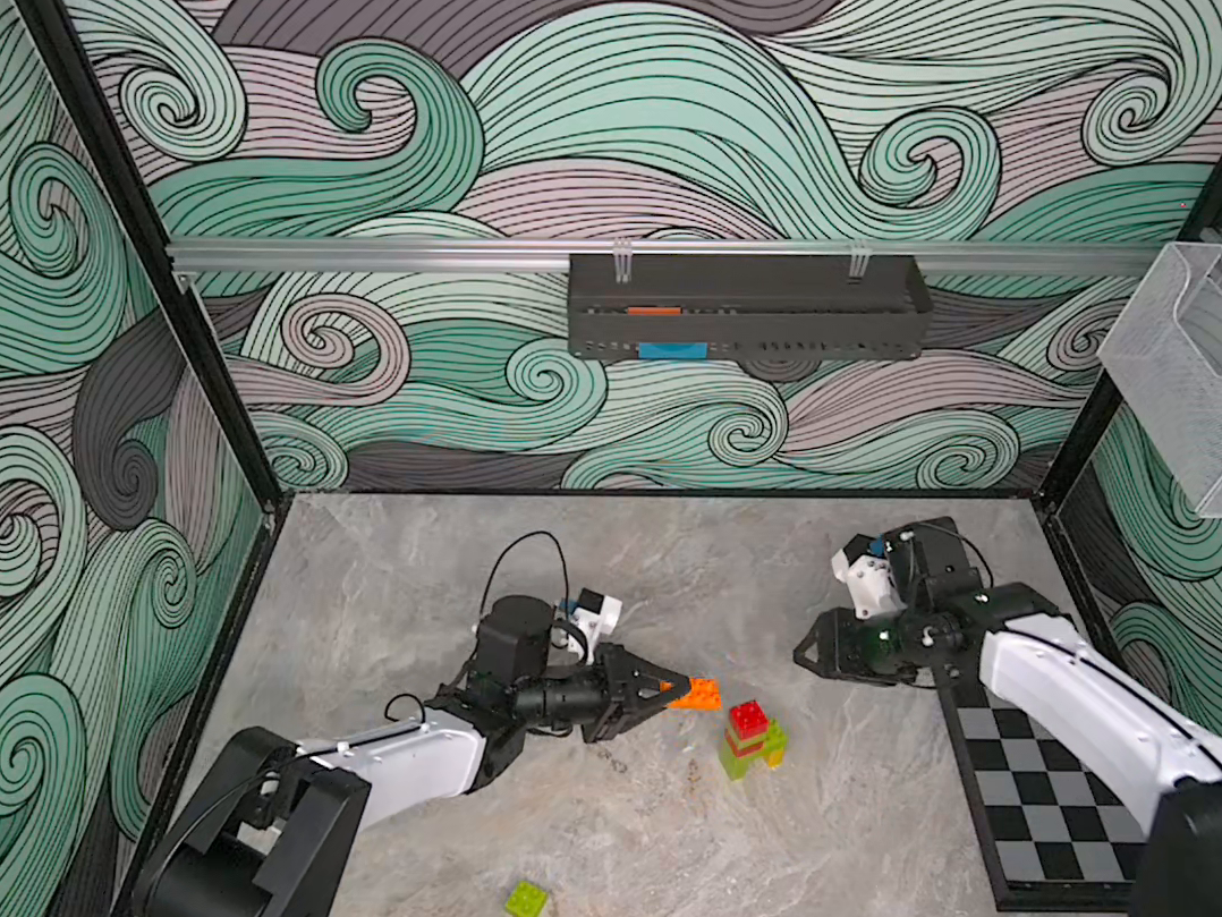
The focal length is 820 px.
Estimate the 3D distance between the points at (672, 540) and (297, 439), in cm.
57.0
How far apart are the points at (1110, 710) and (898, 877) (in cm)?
42.1
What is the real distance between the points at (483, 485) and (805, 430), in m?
0.48
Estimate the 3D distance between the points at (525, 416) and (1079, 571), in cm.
83.7
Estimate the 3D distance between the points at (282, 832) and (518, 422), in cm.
76.3
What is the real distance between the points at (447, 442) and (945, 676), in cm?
76.5
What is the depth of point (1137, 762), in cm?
49.5
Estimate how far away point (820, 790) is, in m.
0.94
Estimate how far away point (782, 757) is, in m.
0.96
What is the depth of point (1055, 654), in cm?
57.8
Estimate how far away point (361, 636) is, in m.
1.06
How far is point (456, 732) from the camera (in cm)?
64.3
